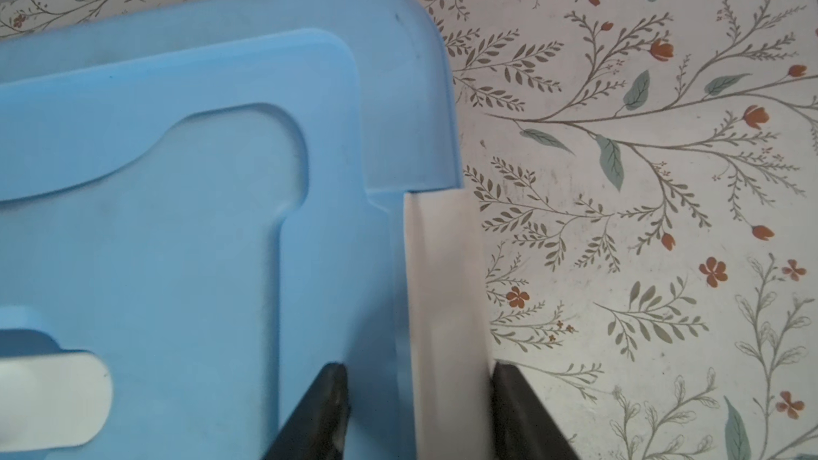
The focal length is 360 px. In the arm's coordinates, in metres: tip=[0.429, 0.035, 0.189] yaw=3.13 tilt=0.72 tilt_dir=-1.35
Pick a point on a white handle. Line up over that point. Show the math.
White handle: pixel (24, 402)
Going straight down, the gripper lands at: (416, 385)
Offset right in the picture ≈ -0.116 m
Offset up in the picture ≈ -0.008 m
Picture right, in the arm's axes = (cos(yaw), sin(yaw)) = (cos(3.13), sin(3.13)) = (-1.000, 0.012)
Picture up, in the arm's axes = (-sin(yaw), cos(yaw)) = (-0.012, -1.000)
Move = offset right * picture right + offset up * picture up = -0.116 * (-1.000, 0.012) + (-0.008) * (-0.012, -1.000) = (0.116, 0.007) m
New position = tip + move = (0.429, 0.035) + (0.116, 0.007) = (0.545, 0.042) m
Length of the move = sqrt(0.116^2 + 0.007^2) = 0.116 m
Lined up already (within 0.02 m)? 0.116 >= 0.02, so no
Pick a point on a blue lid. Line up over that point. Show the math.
Blue lid: pixel (161, 169)
Going straight down, the gripper lands at: (416, 385)
Offset right in the picture ≈ -0.082 m
Offset up in the picture ≈ 0.057 m
Picture right, in the arm's axes = (cos(yaw), sin(yaw)) = (cos(3.13), sin(3.13)) = (-1.000, 0.012)
Picture up, in the arm's axes = (-sin(yaw), cos(yaw)) = (-0.012, -1.000)
Move = offset right * picture right + offset up * picture up = -0.082 * (-1.000, 0.012) + 0.057 * (-0.012, -1.000) = (0.081, -0.058) m
New position = tip + move = (0.429, 0.035) + (0.081, -0.058) = (0.510, -0.023) m
Length of the move = sqrt(0.081^2 + (-0.058)^2) = 0.100 m
Lined up already (within 0.02 m)? 0.100 >= 0.02, so no
